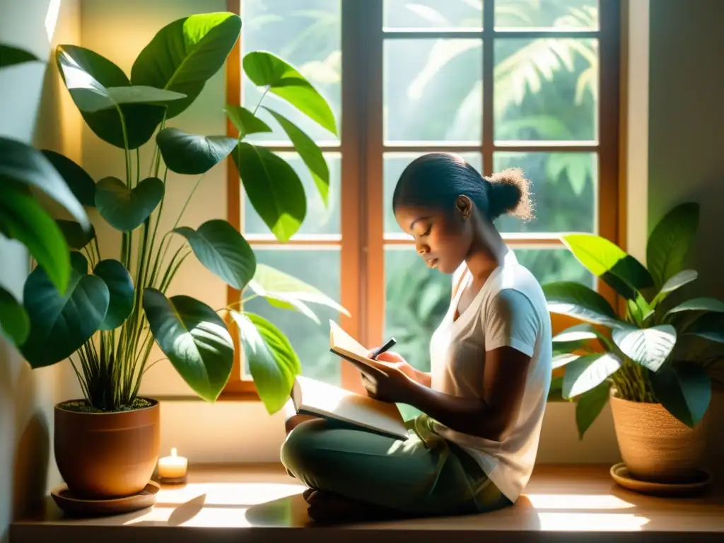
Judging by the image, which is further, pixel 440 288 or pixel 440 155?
pixel 440 288

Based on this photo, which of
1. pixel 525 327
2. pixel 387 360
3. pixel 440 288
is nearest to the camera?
pixel 525 327

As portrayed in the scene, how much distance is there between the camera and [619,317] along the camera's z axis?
7.98ft

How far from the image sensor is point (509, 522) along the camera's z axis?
1997 mm

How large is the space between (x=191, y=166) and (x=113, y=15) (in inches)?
33.3

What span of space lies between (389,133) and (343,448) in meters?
1.17

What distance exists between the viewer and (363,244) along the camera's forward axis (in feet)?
8.80

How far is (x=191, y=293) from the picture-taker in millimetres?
2594

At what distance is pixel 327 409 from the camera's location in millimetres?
1972

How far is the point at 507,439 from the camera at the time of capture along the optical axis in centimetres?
202

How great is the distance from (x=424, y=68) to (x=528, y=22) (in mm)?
373

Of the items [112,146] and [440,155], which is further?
[112,146]

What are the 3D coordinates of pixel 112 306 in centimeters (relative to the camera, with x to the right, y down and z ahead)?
(-58, 8, 190)

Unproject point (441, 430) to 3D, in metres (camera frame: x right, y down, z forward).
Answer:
(0.21, 0.41, 2.09)

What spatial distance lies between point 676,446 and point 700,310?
0.41 meters

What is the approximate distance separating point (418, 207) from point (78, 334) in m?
0.84

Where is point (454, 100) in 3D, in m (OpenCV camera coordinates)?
(0.31, -0.57, 2.67)

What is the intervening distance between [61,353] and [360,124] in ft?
4.31

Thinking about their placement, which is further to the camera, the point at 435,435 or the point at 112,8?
the point at 112,8

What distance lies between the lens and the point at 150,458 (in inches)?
84.0

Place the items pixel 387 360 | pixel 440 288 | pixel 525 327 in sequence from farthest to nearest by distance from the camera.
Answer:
pixel 440 288
pixel 387 360
pixel 525 327

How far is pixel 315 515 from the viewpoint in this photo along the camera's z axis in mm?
2006

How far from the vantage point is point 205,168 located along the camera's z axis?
2014 millimetres
